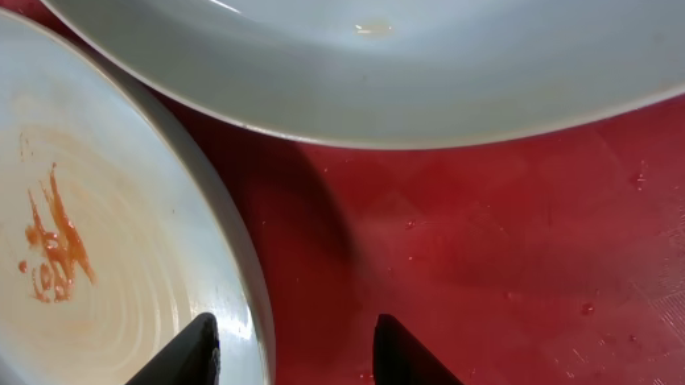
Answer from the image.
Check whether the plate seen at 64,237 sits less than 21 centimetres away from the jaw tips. yes
